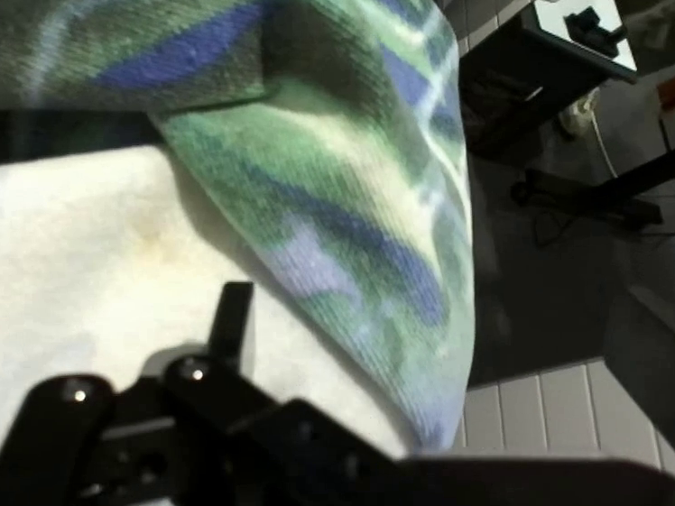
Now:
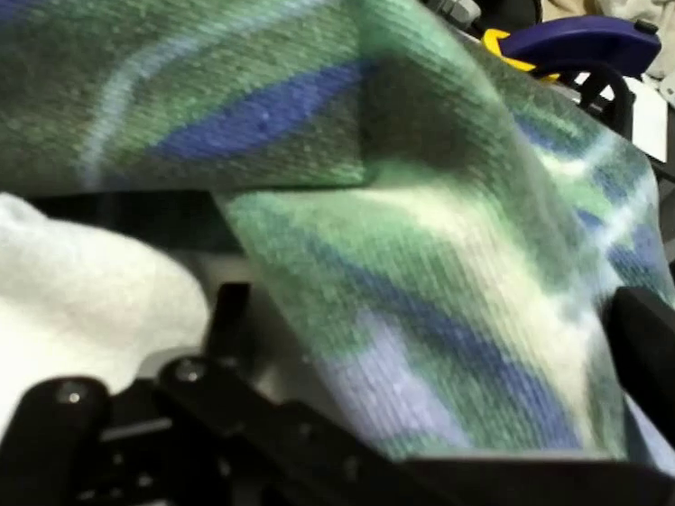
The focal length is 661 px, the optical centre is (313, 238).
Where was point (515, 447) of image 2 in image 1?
[388, 293]
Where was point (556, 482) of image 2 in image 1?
on the gripper
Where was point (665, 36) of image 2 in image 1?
out of view
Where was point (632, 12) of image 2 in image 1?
out of view
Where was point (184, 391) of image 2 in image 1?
on the gripper
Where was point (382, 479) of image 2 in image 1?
on the gripper
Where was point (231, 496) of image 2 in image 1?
on the gripper
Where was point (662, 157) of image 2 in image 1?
out of view
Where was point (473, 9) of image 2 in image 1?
out of view
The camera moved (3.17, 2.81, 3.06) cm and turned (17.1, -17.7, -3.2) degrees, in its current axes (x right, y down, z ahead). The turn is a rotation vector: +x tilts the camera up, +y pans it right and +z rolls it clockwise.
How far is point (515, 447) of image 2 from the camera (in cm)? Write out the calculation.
In image 1: (388, 293)
Lens distortion: small
Without the rotation = (388, 293) rotated by (-17.1, 17.7, 3.2) degrees = (617, 532)
Disparity in x = 617 − 515 = 102 px
Pixels from centre = 617 − 313 = 304 px
Depth = (focal length × move right − pixels from centre × move ahead) ÷ disparity = (661 × 3.17 − 304 × 3.06) ÷ 102 = (2095.37 − 930.24) ÷ 102 = 1165.13 ÷ 102 = 11.4 cm
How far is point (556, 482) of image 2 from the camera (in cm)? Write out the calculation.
In image 1: it moves with the camera, so can't triangulate
Estimated depth ≈ 9.1 cm
